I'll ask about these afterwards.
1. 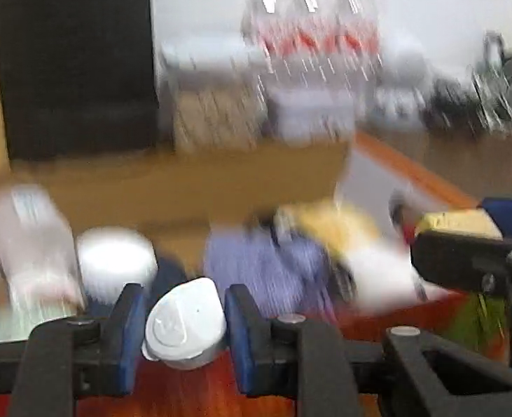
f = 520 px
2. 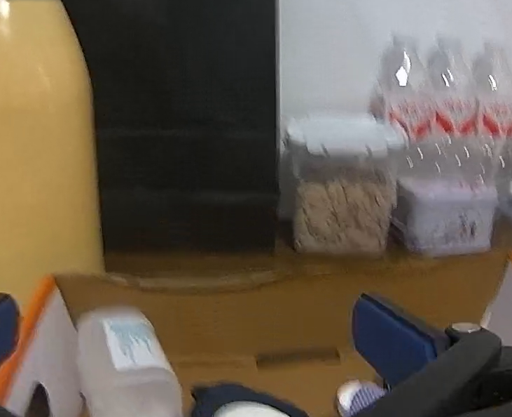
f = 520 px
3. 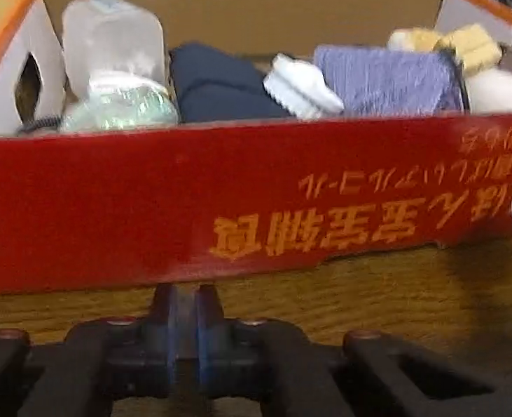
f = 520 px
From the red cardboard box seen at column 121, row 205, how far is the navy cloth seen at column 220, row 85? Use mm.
around 95 mm
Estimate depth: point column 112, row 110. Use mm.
around 191 mm
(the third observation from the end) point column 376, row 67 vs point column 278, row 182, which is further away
point column 376, row 67
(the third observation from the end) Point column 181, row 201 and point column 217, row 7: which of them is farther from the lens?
point column 217, row 7
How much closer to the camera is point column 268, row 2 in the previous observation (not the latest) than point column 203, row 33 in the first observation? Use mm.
214 mm
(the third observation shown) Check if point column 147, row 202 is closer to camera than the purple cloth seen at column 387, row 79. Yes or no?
yes
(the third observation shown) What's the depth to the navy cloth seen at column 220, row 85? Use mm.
around 239 mm
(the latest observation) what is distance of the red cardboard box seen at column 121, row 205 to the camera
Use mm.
around 166 mm
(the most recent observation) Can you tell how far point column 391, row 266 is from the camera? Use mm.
around 215 mm
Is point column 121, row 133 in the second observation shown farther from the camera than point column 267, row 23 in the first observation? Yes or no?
no
